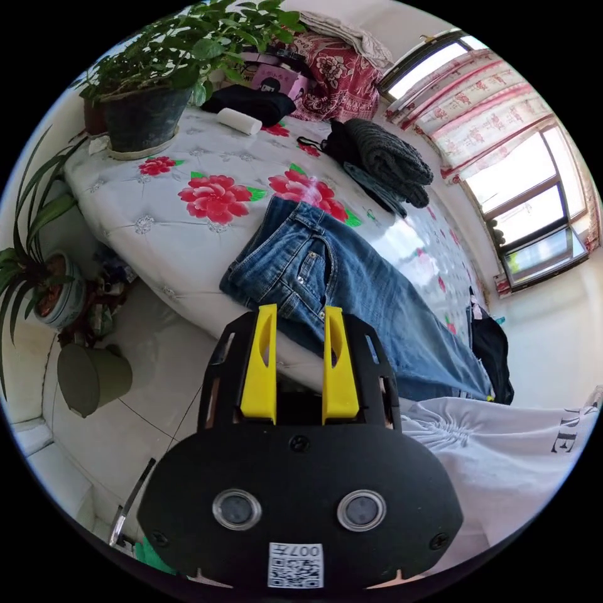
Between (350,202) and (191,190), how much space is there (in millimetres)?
412

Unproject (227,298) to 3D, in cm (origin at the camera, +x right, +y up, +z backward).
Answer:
(-10.5, 1.1, -23.0)

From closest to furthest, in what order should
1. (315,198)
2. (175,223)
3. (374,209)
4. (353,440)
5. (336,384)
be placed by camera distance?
(353,440) → (336,384) → (175,223) → (315,198) → (374,209)

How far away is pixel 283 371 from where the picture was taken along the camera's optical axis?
26.8 cm

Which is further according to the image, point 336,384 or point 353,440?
point 336,384

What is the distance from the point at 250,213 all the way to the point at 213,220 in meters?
0.069

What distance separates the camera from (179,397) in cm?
75.7

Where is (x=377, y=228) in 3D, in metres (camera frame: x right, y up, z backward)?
(0.226, 0.238, -0.484)

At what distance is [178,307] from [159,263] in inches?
2.85

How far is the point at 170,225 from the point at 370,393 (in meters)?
0.316

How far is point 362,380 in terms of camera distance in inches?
2.84

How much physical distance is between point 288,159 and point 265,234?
307 mm

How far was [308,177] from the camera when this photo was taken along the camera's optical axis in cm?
39.5

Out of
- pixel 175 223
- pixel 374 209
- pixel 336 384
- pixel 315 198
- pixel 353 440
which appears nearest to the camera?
pixel 353 440

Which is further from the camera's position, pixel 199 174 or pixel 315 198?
pixel 315 198

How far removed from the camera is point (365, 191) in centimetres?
52.8

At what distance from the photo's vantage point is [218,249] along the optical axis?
0.238 m

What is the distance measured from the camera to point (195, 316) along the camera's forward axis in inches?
9.15

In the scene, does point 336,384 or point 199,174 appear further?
point 199,174

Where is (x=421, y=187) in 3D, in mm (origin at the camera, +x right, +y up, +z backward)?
(427, 431, -467)

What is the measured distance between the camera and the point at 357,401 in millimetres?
65

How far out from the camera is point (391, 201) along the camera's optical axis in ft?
1.816

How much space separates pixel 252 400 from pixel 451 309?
0.961 m
